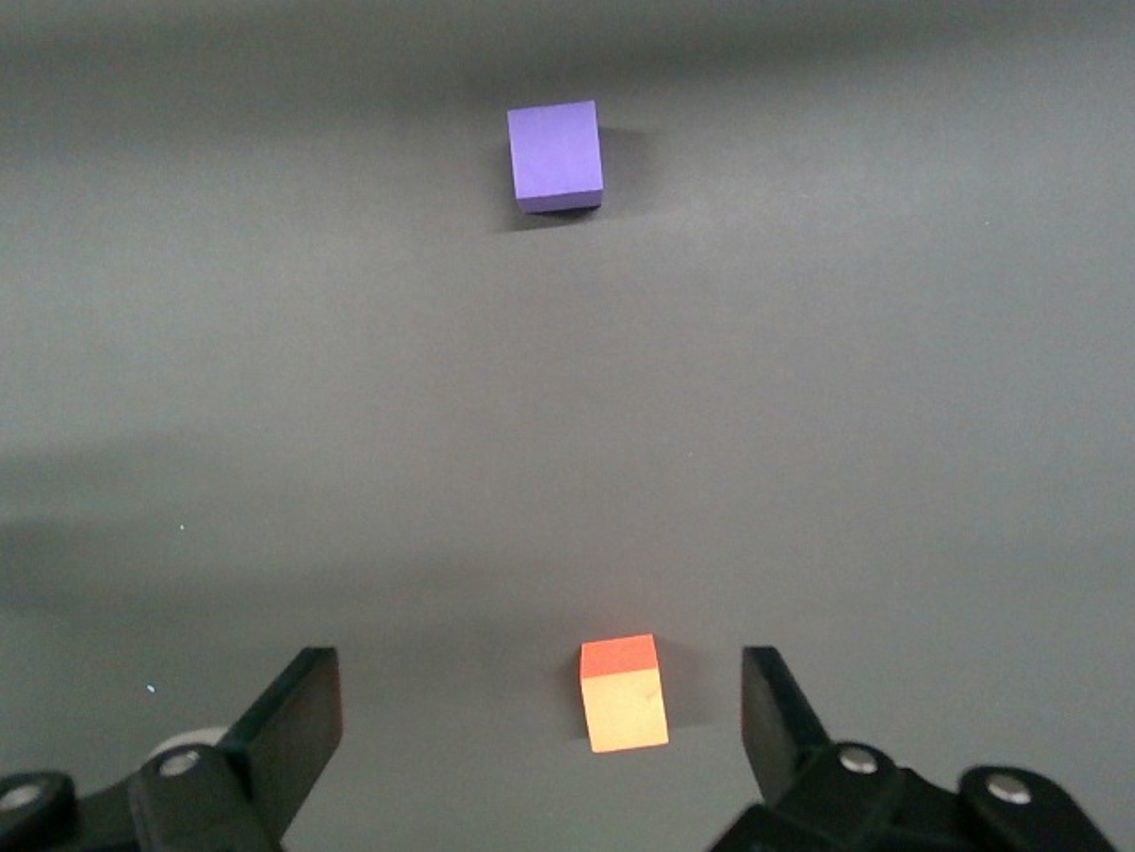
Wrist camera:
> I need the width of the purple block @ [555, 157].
6 cm or so.
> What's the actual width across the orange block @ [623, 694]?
It's about 6 cm across.
